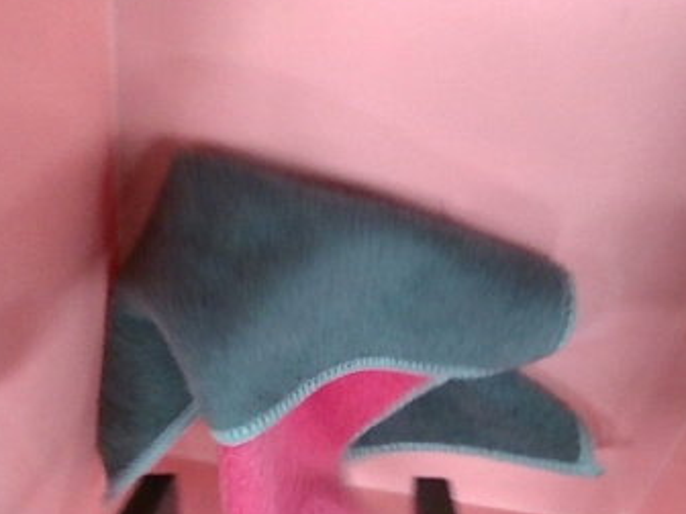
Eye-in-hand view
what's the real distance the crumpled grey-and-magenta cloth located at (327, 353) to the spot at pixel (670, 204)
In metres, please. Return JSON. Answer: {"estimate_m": 0.119}
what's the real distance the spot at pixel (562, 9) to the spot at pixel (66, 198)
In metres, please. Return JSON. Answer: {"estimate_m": 0.149}
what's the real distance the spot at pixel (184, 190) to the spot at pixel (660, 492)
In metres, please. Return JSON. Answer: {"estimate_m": 0.220}
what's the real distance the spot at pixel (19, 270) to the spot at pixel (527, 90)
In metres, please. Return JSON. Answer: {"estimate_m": 0.149}
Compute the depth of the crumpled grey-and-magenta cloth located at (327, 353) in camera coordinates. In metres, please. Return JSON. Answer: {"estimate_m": 0.262}
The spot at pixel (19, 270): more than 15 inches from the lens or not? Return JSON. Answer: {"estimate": false}
